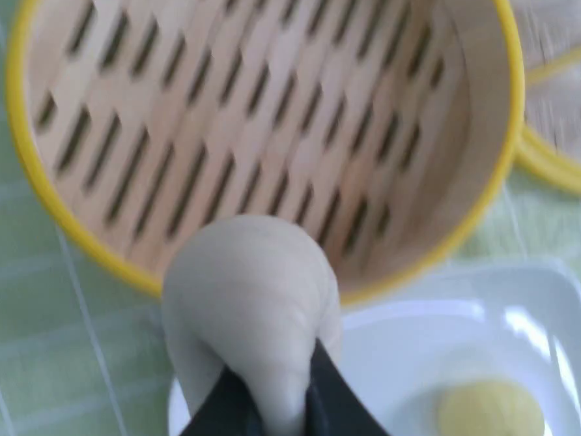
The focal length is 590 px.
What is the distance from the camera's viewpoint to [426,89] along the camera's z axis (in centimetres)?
30.0

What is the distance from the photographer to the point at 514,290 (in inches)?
13.20

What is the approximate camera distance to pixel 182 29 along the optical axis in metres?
0.27

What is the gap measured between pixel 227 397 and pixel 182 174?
185 mm

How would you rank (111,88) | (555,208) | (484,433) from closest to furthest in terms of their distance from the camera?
(111,88)
(484,433)
(555,208)

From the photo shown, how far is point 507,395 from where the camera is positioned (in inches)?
12.44

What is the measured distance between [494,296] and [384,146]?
4.28 inches

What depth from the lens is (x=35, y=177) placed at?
0.21 meters

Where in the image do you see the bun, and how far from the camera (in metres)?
(250, 292), 0.105 metres

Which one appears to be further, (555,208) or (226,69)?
(555,208)

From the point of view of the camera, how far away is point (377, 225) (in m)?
0.29

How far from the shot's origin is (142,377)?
0.29m

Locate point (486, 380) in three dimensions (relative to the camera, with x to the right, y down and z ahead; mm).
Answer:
(108, 90, 334)

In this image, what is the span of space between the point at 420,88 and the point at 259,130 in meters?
0.09

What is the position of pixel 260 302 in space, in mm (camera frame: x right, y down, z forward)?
(-5, 15, 104)

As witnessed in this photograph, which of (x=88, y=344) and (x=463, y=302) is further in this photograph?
(x=463, y=302)

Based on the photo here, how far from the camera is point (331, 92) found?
28.7 cm

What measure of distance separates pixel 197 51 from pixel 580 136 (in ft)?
0.72
